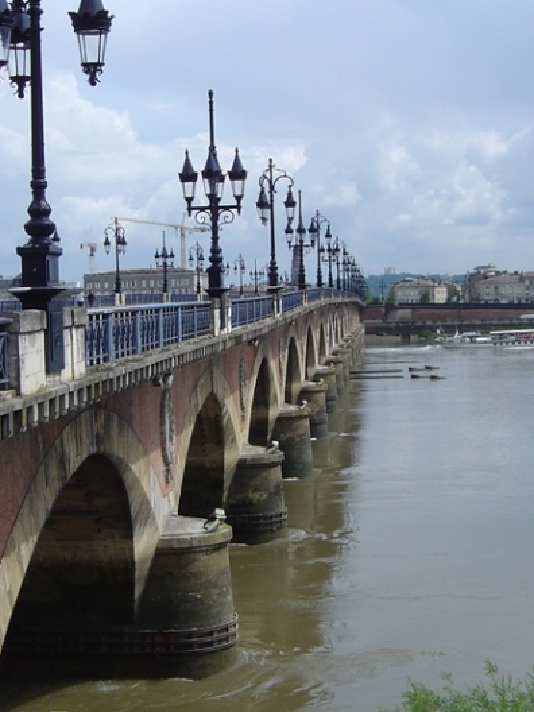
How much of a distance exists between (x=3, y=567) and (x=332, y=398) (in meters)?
45.9

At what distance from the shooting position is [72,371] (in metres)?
12.7

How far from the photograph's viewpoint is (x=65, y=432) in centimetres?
1344

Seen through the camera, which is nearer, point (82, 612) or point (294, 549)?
point (82, 612)

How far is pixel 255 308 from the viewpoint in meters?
30.9

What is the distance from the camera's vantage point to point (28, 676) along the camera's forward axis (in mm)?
17636

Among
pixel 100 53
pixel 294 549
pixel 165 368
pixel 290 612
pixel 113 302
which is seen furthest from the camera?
pixel 113 302

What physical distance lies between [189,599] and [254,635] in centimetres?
249

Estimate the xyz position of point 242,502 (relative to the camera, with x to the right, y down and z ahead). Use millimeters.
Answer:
(-522, 3052, 27626)

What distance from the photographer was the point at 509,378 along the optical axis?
244 ft

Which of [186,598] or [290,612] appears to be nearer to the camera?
[186,598]

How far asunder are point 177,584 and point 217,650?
1068 mm

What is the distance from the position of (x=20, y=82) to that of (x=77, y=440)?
3814 millimetres

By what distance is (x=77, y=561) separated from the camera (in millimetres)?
17662

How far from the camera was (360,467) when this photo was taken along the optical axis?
3852 cm

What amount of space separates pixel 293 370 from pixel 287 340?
4.09 m

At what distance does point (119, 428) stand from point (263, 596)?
769cm

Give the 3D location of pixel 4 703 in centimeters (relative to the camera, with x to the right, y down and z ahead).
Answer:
(-332, 440, 1666)

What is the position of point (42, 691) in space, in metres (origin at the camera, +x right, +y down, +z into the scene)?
(-2.92, 4.36, 17.14)

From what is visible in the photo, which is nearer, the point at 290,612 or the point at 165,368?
the point at 165,368

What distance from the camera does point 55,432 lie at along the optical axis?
13115mm

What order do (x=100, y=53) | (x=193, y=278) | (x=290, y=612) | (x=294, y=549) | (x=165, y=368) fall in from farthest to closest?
(x=193, y=278) > (x=294, y=549) > (x=290, y=612) > (x=165, y=368) > (x=100, y=53)

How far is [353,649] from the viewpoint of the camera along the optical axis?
19.1m
